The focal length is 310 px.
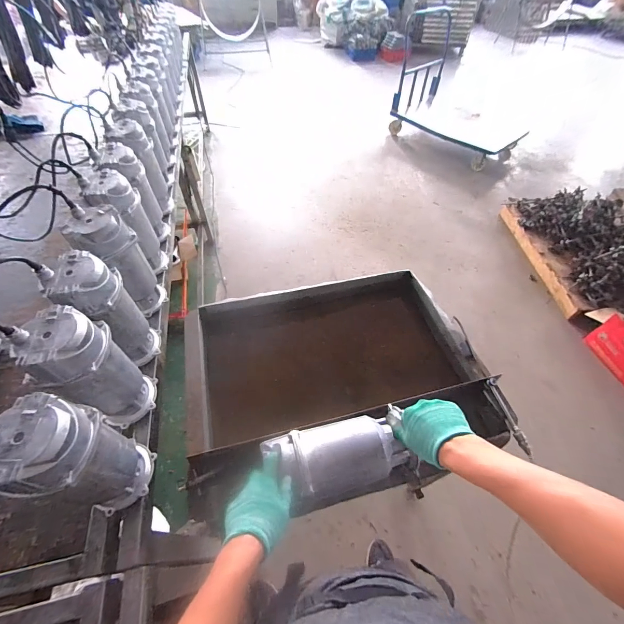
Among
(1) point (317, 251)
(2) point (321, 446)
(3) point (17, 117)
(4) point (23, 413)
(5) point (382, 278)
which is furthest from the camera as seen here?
(1) point (317, 251)

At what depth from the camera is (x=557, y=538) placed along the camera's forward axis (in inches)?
13.96

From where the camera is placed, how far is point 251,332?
988 mm

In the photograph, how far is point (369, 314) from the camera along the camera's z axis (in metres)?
1.06

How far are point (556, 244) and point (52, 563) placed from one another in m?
2.91

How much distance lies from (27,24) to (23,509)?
1.58 meters

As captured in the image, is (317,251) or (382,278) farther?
(317,251)

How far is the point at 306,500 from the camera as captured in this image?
555mm

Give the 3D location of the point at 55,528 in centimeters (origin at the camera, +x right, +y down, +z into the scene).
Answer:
(-49.9, 42.3, 61.0)

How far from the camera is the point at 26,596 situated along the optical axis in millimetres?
563

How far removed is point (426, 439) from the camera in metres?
0.48

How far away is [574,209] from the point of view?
222.9 centimetres

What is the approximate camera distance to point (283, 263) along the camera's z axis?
2.36m

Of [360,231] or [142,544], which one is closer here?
[142,544]

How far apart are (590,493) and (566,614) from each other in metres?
1.30

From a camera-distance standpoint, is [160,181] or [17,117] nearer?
[160,181]

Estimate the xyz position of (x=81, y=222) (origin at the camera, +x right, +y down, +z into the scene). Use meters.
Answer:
(-0.526, -0.204, 0.713)

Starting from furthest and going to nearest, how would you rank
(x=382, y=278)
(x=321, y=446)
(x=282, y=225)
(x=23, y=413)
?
(x=282, y=225)
(x=382, y=278)
(x=321, y=446)
(x=23, y=413)

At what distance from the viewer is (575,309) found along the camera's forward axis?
1.91 metres

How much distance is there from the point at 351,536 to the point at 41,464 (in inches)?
50.14

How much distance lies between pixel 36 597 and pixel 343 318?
929mm

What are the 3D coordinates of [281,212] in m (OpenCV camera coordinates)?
(-0.266, -0.875, 2.746)

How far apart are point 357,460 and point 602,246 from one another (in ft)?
7.84
